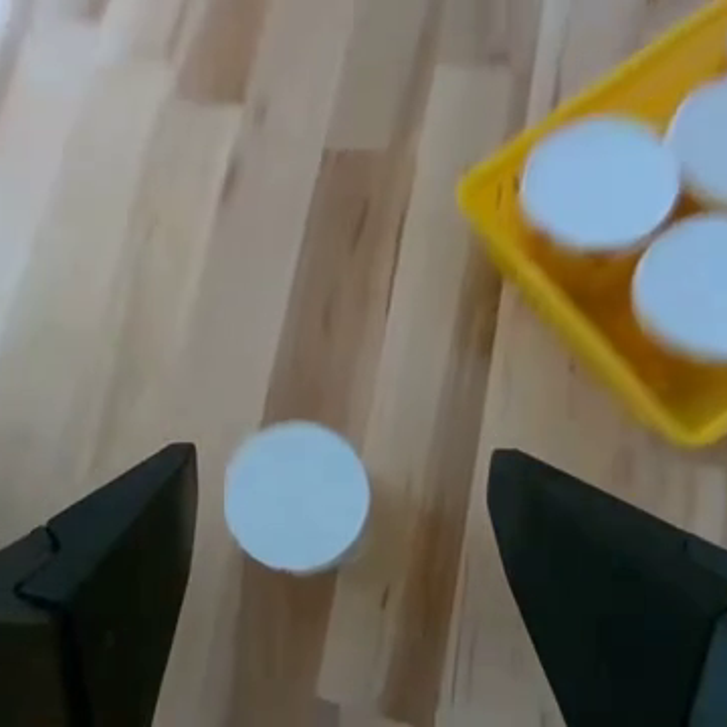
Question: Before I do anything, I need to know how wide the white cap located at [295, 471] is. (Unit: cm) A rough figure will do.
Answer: 4 centimeters or so.

